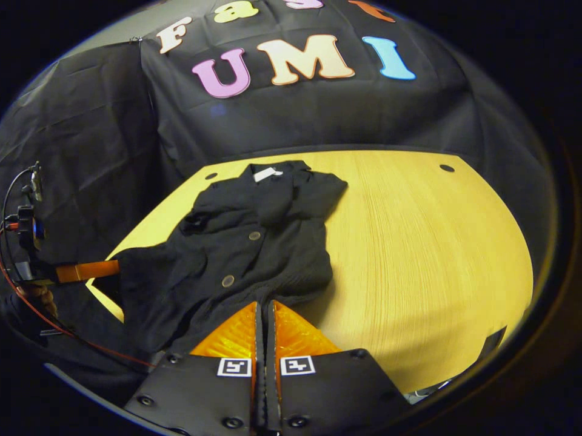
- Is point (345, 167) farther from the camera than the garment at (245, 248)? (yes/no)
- yes
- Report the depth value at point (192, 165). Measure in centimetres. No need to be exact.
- Around 105 centimetres.
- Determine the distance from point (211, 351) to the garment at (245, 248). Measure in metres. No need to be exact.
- It comes to 0.25 metres.
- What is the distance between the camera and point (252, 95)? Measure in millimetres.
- 737 millimetres.
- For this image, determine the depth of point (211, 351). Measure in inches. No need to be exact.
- I'd estimate 3 inches.
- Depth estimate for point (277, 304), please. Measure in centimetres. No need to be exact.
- It's 13 centimetres away.
